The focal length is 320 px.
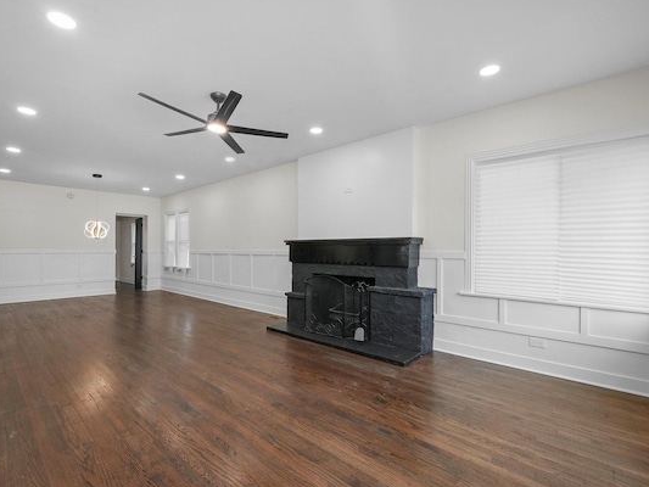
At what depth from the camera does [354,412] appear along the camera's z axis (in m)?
2.52

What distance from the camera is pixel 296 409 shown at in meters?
2.54

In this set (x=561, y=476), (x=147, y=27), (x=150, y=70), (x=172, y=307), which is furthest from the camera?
(x=172, y=307)

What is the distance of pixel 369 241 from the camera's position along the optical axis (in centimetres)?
426

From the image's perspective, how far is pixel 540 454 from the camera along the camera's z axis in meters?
2.04

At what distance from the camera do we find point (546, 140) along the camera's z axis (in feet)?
10.9

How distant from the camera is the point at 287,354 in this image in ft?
12.6

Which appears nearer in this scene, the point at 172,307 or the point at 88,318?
the point at 88,318

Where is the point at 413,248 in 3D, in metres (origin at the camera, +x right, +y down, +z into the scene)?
(1.09, 0.07, 4.02)

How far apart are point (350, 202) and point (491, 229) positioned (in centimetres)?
189

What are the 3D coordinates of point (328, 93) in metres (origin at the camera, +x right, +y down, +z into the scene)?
(0.03, -1.50, 3.23)

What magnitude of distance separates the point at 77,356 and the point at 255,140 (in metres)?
3.48

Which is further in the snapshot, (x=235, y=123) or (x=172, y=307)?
(x=172, y=307)

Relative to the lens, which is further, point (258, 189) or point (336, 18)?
point (258, 189)

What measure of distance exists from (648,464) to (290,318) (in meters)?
4.01

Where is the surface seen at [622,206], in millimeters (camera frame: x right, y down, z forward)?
(2691, -336, 2980)

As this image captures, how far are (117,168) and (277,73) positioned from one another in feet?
15.7

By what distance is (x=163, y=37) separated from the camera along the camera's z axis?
2312mm

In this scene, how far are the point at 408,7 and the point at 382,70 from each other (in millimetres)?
735

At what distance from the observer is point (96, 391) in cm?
279

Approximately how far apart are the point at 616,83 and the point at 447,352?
3141 millimetres

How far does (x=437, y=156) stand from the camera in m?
4.02

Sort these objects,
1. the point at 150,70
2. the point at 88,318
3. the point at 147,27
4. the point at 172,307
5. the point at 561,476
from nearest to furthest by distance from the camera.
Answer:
the point at 561,476 → the point at 147,27 → the point at 150,70 → the point at 88,318 → the point at 172,307
